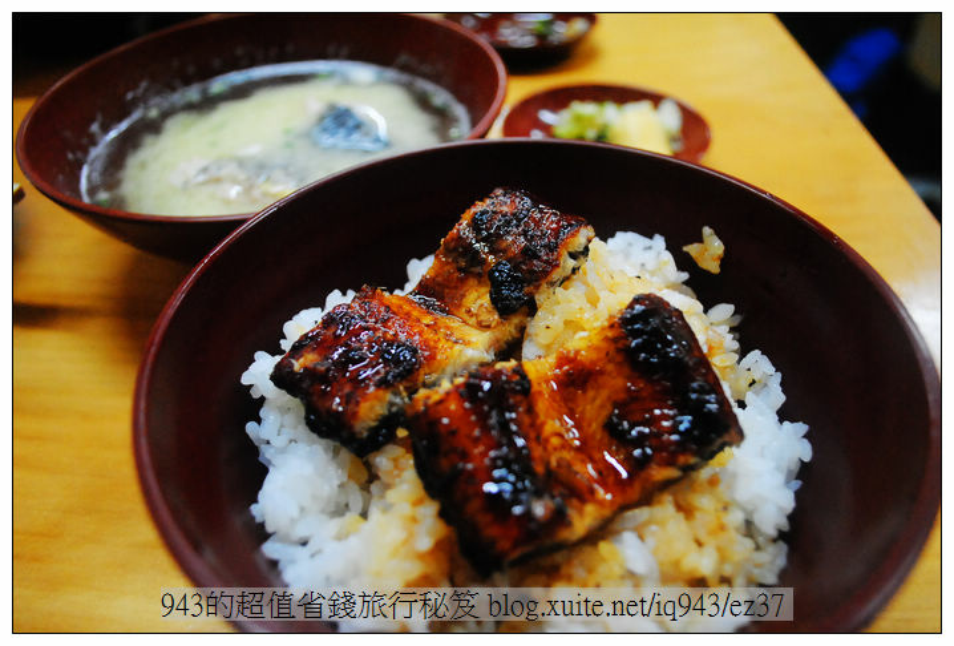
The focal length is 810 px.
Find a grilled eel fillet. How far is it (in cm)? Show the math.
Location: (570, 433)
Edge pixels: (432, 495), (711, 370)
Apparent size = √((711 - 432)² + (495 - 370)²) = 306 px
Actual size ≈ 6.1 cm
Depth = focal length · actual size / apparent size = 810 · 6.1 / 306 = 16.1 cm
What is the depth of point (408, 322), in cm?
18.4
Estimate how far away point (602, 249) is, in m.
0.21
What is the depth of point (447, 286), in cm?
19.7
